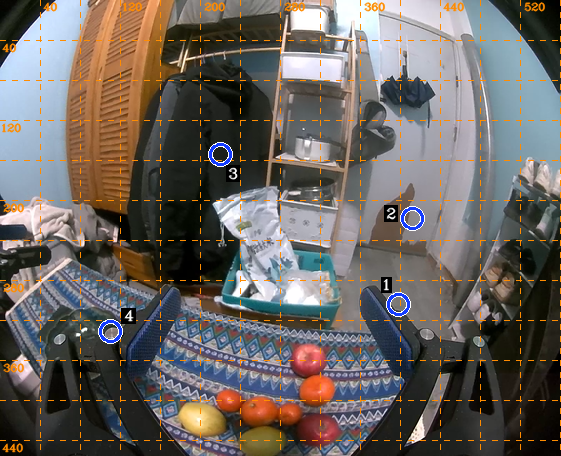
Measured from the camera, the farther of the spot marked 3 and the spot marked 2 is the spot marked 2.
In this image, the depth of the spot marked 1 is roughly 105.5 centimetres.
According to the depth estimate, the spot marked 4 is 6.2 centimetres from the camera.
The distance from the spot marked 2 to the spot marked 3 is 154.5 centimetres.
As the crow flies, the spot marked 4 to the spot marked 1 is 134.8 centimetres.
